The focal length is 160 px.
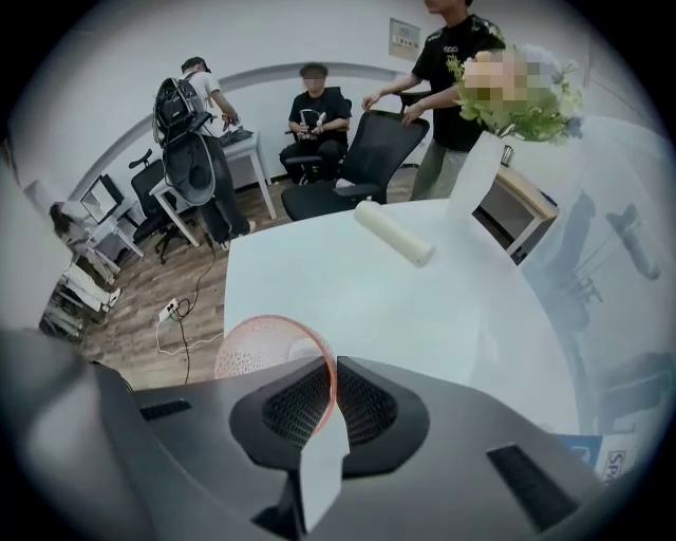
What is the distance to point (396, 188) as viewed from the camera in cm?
185.1

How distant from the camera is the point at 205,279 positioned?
115.7 centimetres

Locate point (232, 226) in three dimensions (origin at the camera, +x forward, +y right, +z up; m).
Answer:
(1.185, -0.858, 0.436)

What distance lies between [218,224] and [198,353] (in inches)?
40.11

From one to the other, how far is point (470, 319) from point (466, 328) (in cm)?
2.1

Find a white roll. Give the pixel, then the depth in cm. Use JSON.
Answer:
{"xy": [394, 234], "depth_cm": 29.6}

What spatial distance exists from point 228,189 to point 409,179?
7.395 ft

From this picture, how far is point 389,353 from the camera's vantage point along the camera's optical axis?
0.687ft

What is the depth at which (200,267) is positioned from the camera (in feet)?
3.999

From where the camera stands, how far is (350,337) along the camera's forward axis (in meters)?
0.224

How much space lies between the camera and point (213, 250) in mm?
1314

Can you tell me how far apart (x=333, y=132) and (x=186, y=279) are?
1.912 meters

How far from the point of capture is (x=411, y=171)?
209.4 centimetres

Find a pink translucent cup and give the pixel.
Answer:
(263, 351)

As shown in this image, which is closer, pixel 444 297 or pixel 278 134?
pixel 444 297

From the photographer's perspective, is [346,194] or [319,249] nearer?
[319,249]

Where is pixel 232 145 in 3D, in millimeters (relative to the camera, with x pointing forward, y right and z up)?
(999, -874, 1144)

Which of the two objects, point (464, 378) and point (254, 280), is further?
point (254, 280)

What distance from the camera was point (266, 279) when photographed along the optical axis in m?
0.278
